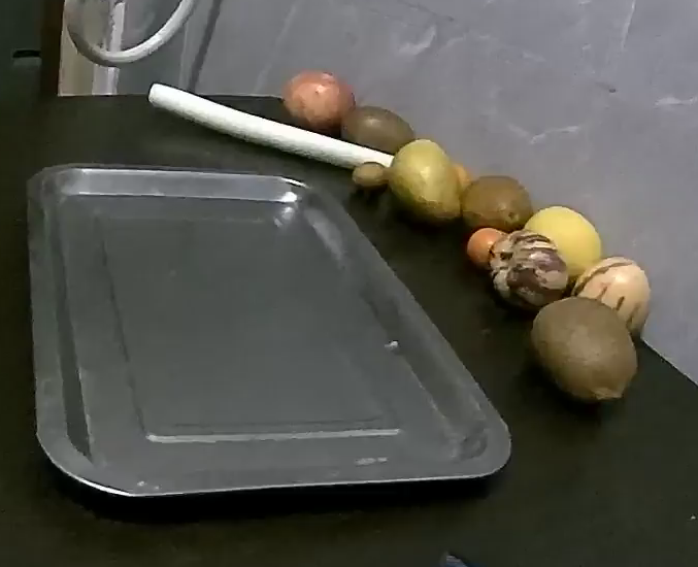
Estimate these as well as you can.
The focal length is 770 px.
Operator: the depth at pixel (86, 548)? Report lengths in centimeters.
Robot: 24.1 cm
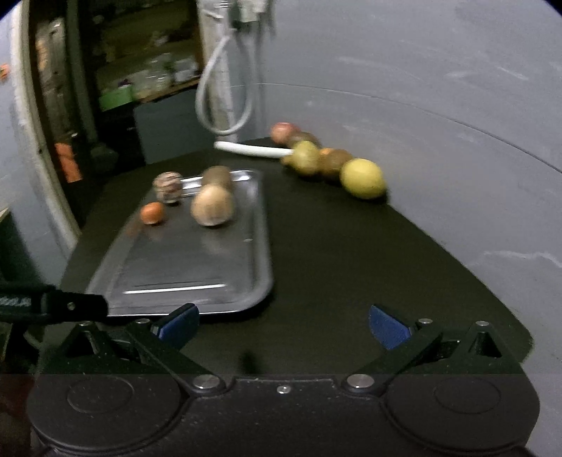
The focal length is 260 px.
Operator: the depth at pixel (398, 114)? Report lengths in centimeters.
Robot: 28.1 cm
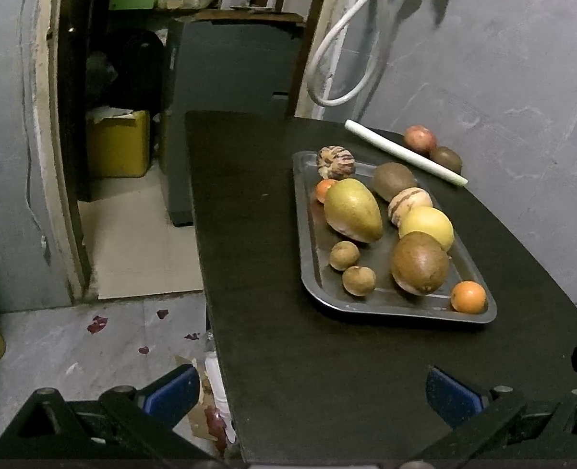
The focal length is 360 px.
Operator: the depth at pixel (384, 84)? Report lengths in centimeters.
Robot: 82.4 cm
